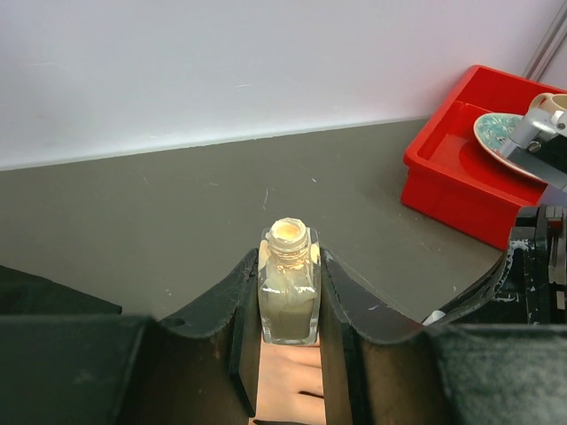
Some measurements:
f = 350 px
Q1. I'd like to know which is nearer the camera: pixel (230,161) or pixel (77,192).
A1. pixel (77,192)

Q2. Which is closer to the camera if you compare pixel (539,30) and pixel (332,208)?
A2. pixel (332,208)

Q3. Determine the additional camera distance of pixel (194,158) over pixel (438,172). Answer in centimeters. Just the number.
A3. 10.2

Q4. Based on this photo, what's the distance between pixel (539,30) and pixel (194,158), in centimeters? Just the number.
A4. 71.8

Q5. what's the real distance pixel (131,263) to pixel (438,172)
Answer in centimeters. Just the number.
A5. 34.8

